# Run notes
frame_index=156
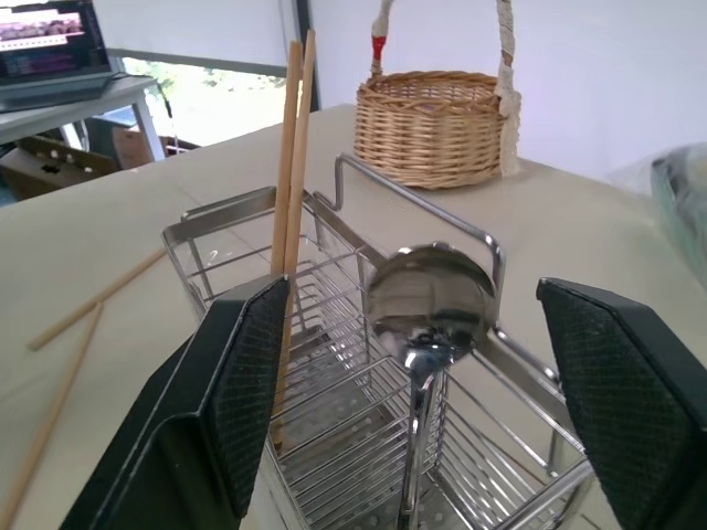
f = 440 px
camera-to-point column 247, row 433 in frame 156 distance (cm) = 7.1
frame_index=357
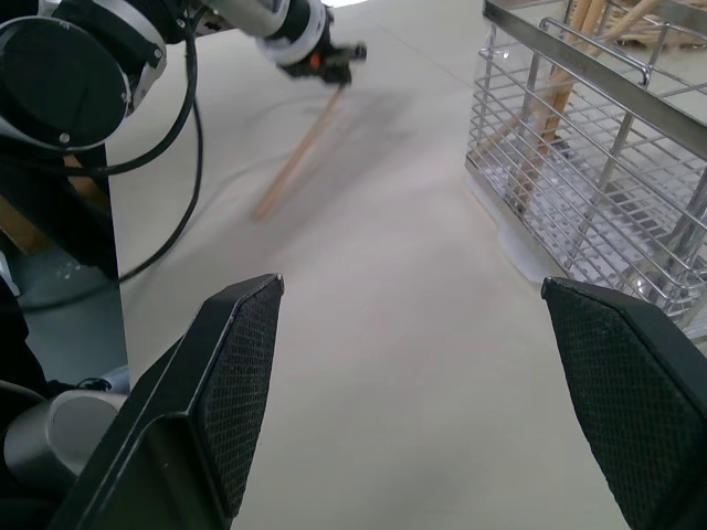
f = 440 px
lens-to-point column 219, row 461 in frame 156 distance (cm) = 6.2
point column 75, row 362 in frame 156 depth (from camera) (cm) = 34.8
